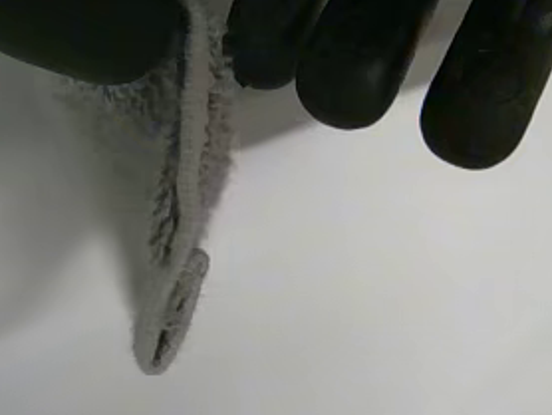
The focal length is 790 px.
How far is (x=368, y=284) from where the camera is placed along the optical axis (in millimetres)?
345

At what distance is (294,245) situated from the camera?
314mm

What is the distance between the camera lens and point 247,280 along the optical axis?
0.984 ft

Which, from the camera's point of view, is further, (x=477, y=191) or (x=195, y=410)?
(x=477, y=191)

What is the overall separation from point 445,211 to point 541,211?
90 millimetres

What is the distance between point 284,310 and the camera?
1.027 feet

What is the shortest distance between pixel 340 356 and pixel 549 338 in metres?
0.166

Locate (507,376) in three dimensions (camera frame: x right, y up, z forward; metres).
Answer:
(0.119, -0.087, 0.420)

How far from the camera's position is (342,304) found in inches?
13.19

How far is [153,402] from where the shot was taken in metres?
0.274

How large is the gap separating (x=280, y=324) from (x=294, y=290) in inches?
0.57

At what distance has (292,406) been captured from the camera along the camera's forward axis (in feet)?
1.048

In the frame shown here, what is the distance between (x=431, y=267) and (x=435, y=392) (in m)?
0.059

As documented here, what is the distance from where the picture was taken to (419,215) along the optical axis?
1.206 feet

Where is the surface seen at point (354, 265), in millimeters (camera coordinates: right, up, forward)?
(33, -24, 339)

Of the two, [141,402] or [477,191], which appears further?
[477,191]
